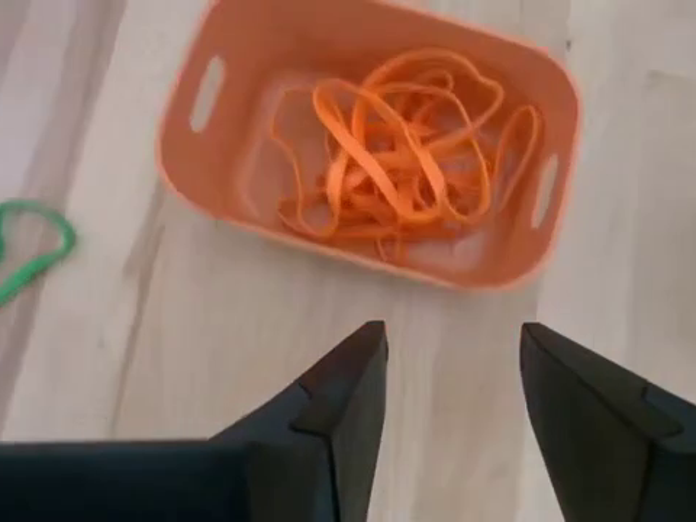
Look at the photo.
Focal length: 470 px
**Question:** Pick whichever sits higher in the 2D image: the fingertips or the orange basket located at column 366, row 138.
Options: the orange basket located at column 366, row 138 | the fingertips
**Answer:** the orange basket located at column 366, row 138

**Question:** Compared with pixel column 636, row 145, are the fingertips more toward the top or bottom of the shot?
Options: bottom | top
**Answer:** bottom

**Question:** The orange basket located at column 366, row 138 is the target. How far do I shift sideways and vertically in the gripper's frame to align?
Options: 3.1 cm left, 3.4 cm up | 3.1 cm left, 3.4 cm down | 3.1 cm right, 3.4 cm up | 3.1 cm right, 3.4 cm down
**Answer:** 3.1 cm left, 3.4 cm up

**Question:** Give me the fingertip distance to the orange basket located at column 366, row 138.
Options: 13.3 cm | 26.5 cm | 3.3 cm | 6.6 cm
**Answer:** 13.3 cm

